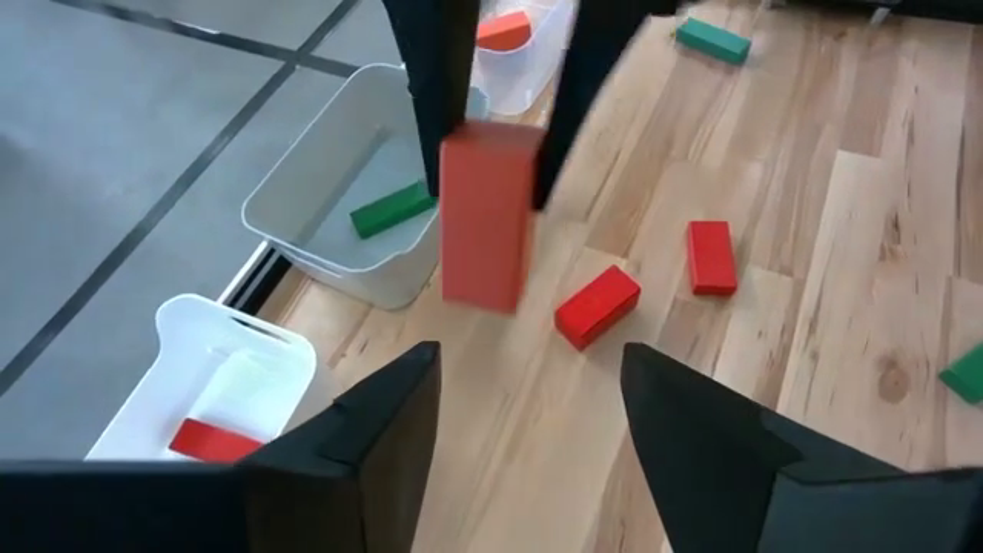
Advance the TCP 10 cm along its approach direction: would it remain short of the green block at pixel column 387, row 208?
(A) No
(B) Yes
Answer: (B) Yes
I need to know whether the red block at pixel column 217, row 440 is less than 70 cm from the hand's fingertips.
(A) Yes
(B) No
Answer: (A) Yes
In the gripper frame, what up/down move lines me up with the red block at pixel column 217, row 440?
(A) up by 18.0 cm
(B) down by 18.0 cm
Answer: (B) down by 18.0 cm
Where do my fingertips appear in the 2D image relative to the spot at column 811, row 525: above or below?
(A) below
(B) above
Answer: (B) above
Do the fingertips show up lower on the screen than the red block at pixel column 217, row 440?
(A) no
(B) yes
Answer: (A) no
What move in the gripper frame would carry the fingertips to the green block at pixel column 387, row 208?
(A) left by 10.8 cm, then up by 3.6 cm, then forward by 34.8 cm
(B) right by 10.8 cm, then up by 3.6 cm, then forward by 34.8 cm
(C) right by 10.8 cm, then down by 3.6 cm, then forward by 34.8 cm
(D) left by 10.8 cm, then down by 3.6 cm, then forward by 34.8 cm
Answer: (D) left by 10.8 cm, then down by 3.6 cm, then forward by 34.8 cm
